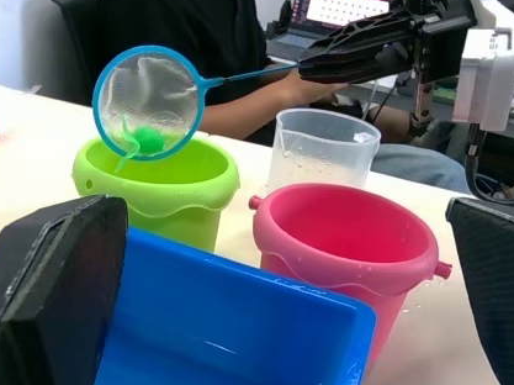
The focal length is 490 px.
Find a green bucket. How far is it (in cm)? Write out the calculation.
Location: (176, 195)
Edge pixels: (78, 153), (227, 203)
Size in the image = sqrt((227 - 78)^2 + (203 - 153)^2) = 157 px
True size: about 9.5 cm
Depth = focal length * true size / size in the image = 490 * 9.5 / 157 = 29.6 cm
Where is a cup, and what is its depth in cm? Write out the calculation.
Location: (321, 146)
Edge pixels: (274, 148), (371, 162)
Size in the image = sqrt((371 - 274)^2 + (162 - 148)^2) = 98 px
True size: about 7.7 cm
Depth = focal length * true size / size in the image = 490 * 7.7 / 98 = 38.5 cm
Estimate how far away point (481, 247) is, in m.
0.087
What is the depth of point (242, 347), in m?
0.266
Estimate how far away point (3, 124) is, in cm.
58.8
